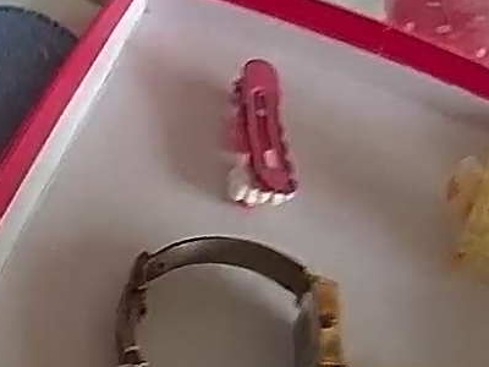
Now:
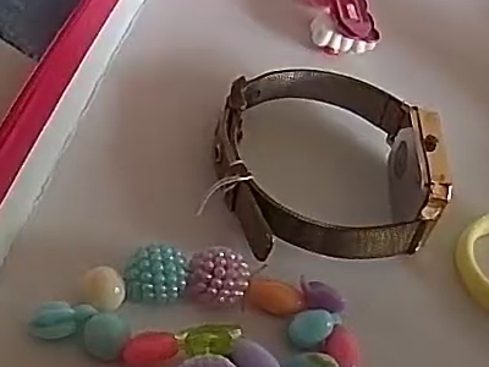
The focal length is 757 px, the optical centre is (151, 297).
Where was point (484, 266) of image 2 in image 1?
out of view
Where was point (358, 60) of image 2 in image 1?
[273, 214]
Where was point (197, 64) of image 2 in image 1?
[107, 231]
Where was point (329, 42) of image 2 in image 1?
[244, 196]
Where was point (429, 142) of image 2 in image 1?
[326, 318]
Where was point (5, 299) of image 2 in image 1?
out of view
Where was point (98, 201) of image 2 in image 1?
out of view
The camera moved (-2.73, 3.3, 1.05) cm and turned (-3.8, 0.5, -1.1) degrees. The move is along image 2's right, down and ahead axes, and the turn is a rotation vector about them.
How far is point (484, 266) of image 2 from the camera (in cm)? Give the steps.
Match in image 1: out of view, so can't triangulate
Estimated depth ≈ 18.7 cm
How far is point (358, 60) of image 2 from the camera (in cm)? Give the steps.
Match in image 1: (273, 214)
Lens distortion: too large to triangulate
Estimated depth ≈ 22.3 cm
